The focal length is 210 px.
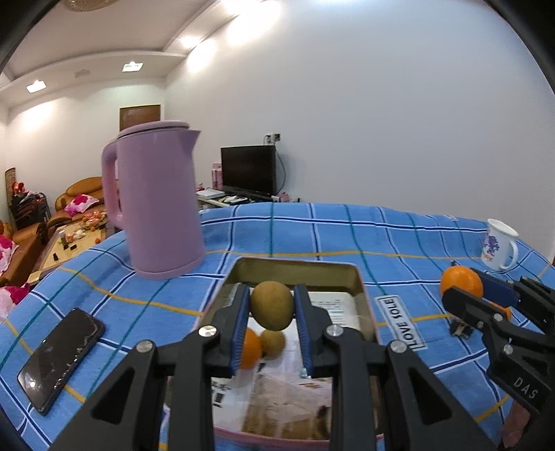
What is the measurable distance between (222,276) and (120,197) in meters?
0.198

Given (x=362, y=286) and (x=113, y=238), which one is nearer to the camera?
(x=362, y=286)

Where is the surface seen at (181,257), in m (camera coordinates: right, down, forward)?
(-0.136, 0.031, 0.301)

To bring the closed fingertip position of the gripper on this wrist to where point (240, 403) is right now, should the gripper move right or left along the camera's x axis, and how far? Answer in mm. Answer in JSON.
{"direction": "left", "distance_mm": 24}

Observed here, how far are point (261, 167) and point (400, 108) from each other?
1.258 meters

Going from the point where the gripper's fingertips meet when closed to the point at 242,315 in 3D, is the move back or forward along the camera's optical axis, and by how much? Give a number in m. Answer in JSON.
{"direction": "back", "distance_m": 0.038}

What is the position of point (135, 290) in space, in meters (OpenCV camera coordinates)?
(-0.196, 0.077, 0.254)

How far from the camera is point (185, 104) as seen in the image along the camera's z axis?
272.1 cm

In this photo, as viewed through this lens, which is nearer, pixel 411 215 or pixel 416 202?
pixel 411 215

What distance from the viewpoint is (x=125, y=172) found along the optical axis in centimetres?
23.5

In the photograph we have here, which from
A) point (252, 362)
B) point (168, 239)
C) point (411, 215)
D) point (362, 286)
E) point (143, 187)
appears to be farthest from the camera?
point (411, 215)

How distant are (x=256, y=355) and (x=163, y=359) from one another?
0.118 meters

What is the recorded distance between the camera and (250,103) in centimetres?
185.4

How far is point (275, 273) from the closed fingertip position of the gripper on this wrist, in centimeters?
13.7

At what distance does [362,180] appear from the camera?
137.5 cm

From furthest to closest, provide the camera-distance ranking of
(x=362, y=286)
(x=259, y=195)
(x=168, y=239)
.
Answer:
(x=259, y=195) → (x=168, y=239) → (x=362, y=286)

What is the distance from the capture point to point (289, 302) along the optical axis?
0.110 m

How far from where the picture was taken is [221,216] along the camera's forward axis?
42.5 cm

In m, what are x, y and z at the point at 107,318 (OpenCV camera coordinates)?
(-0.209, 0.103, 0.195)

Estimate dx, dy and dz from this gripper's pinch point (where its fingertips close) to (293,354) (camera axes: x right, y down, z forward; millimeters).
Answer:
(22, 76, 48)

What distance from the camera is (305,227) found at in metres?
0.391

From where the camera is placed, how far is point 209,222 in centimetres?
42.3

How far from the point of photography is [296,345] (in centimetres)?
18.9

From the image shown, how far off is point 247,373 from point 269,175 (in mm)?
1766

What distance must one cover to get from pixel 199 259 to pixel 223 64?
271.6 cm

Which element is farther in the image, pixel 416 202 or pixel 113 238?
pixel 416 202

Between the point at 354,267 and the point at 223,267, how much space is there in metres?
0.195
